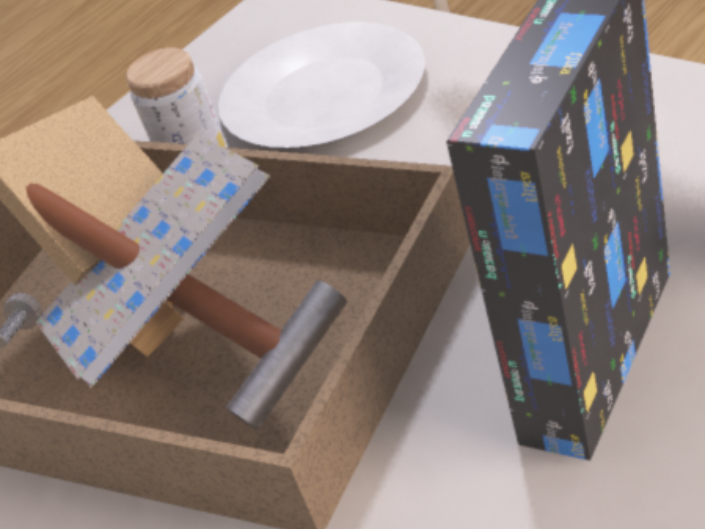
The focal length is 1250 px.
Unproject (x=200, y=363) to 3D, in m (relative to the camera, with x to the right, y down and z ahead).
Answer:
(-0.118, 0.077, 0.976)

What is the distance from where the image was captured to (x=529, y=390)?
0.79 m

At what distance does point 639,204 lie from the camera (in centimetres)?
83.1

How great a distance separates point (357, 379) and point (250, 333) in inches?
3.32

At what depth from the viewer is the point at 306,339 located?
86.6 centimetres

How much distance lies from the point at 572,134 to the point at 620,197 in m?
0.11

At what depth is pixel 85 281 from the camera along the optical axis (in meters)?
0.96

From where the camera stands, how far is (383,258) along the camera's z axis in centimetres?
101.5

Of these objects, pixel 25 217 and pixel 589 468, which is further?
pixel 25 217

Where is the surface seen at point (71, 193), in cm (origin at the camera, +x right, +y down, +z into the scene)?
(-21.8, -5.5, 98.2)

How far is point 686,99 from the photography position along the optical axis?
3.540ft

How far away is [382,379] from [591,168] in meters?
0.24

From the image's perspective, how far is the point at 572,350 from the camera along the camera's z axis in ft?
2.46

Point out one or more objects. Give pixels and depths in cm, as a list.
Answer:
- box [73,171]: 99.3 cm
- bolt [18,317]: 96.5 cm
- plate [321,83]: 123.0 cm
- book [160,261]: 88.7 cm

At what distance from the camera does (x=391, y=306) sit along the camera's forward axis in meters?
0.89

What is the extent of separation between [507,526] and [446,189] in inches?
10.88

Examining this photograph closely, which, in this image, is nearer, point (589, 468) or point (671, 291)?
point (589, 468)
